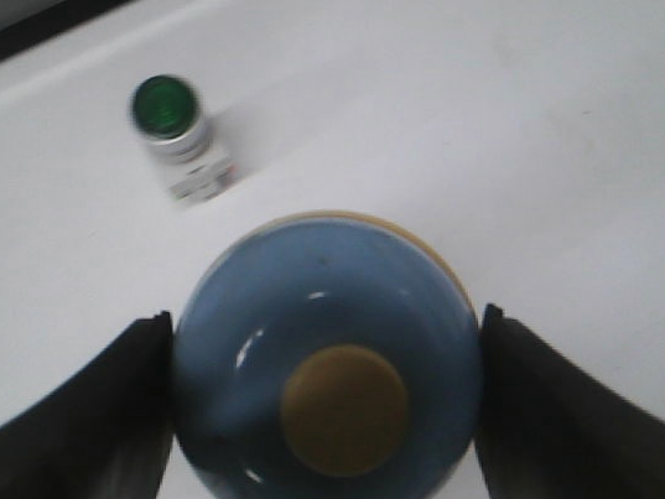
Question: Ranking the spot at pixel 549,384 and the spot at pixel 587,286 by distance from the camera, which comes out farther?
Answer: spot at pixel 587,286

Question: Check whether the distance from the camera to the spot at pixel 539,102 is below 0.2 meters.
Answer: Nope

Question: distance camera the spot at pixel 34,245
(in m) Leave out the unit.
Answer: 0.287

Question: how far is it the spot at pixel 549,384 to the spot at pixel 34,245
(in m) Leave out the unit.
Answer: 0.263

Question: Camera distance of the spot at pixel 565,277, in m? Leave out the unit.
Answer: 0.307

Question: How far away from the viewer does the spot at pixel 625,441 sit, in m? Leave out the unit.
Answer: 0.074

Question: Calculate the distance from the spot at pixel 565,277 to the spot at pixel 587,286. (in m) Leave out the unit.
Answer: 0.012

